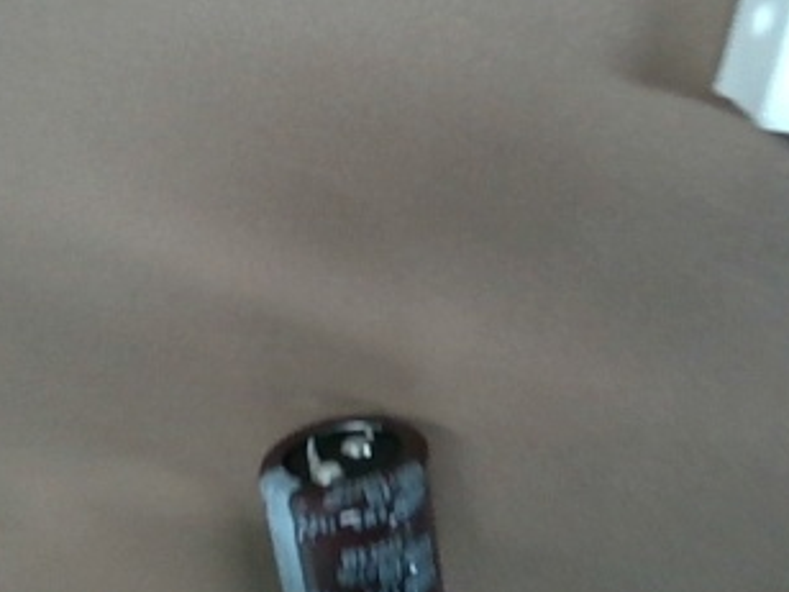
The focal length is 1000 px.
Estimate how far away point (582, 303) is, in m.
0.181
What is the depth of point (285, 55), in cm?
16.5
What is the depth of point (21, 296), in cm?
18.2
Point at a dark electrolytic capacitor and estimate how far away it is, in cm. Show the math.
Location: (359, 567)
Opposite edges: (278, 575), (438, 554)
Apparent span = √((438 - 278)² + (575 - 554)²) = 161 px
Real span ≈ 2.9 cm
Distance from the camera = focal length × real span / apparent span = 1000 × 2.9 / 161 = 18.0 cm
